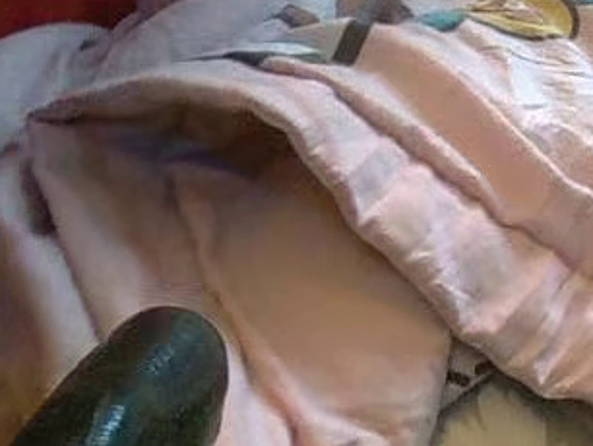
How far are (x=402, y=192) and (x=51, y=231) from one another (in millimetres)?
117

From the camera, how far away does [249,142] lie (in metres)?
0.28

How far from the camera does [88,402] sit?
0.247ft

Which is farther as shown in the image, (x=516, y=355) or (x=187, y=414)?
(x=516, y=355)

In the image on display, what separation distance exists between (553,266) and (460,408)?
0.213ft

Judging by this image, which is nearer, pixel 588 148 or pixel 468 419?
pixel 468 419

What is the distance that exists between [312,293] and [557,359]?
0.09 m

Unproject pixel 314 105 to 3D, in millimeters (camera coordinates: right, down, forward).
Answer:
(7, -40, 279)

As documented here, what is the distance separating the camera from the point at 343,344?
261 mm

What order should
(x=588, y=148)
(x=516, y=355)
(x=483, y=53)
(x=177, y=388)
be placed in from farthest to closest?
(x=483, y=53) → (x=588, y=148) → (x=516, y=355) → (x=177, y=388)

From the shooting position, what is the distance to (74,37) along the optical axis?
17.56 inches

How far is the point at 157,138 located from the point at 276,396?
0.10m

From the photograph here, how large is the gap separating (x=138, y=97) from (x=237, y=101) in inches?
1.36

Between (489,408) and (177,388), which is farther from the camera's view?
(489,408)

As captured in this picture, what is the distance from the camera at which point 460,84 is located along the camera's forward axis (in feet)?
1.06

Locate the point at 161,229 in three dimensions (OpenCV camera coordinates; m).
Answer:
(-0.045, 0.003, 0.273)

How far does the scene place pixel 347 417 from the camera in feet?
0.81

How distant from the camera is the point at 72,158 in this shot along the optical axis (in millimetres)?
279

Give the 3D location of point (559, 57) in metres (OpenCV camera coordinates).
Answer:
(0.140, -0.090, 0.411)

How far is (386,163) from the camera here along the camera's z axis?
11.24 inches

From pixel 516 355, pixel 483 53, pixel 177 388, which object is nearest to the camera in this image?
pixel 177 388

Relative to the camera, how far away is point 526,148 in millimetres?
304

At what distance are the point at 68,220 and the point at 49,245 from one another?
1.2cm
